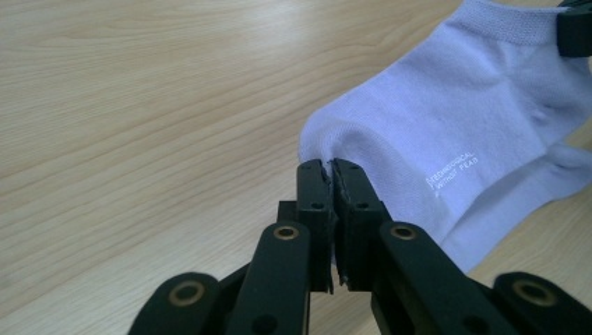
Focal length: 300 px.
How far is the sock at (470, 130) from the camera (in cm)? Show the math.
Real size ≈ 7.7 cm
Opposite edges: (407, 54), (507, 174)
Apparent size = sqrt((507 - 407)^2 + (174 - 54)^2) = 156 px
Distance = focal length * real size / apparent size = 300 * 7.7 / 156 = 14.8 cm
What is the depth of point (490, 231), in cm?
19.2
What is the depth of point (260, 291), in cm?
5.4
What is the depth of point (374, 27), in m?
0.277
